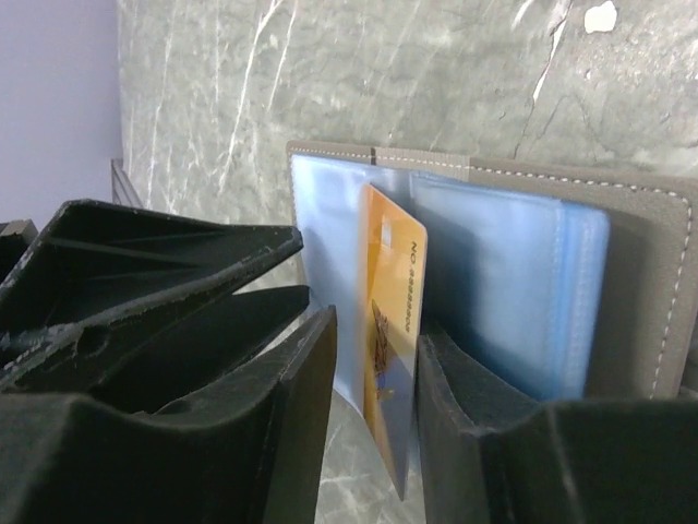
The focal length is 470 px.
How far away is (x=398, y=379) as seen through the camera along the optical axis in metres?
0.13

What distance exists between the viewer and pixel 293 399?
0.09 m

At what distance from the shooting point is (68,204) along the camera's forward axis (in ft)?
0.56

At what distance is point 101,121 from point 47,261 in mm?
487

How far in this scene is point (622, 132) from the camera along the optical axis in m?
0.09

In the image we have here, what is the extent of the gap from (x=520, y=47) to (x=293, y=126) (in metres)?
0.12

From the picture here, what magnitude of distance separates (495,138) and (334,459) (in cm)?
16.8

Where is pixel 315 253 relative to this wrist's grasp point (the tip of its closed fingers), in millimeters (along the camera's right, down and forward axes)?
(-21, -21, 38)

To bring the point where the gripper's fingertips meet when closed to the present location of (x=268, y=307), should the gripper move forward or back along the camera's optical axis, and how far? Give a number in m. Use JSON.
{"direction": "forward", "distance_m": 0.050}

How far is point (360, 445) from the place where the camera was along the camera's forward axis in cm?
20.1

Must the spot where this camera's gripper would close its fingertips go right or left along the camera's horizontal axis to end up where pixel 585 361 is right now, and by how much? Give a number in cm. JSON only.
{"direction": "right", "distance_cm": 4.2}

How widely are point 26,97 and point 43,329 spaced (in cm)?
49.7

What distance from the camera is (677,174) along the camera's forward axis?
3.36 inches

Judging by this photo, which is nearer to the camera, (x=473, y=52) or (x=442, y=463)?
(x=442, y=463)

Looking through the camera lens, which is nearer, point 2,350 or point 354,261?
point 2,350

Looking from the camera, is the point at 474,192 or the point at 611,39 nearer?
the point at 611,39

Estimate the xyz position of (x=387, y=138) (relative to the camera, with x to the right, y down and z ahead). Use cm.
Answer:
(1.3, -4.2, 15.8)

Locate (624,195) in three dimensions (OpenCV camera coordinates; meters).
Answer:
(0.058, -0.014, 0.094)

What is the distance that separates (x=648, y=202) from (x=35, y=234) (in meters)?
0.18

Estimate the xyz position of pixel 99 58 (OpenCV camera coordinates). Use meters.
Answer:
(-0.267, -0.219, 0.531)

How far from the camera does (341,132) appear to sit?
181mm

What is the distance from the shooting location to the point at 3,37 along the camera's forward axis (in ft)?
1.58

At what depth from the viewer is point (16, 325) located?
0.448ft

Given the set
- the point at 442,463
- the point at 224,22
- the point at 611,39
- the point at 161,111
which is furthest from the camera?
the point at 161,111

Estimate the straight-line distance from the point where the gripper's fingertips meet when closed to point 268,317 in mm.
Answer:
61

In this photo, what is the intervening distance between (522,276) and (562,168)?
0.03 meters

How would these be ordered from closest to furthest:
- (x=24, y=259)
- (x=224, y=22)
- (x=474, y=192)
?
(x=474, y=192) < (x=24, y=259) < (x=224, y=22)
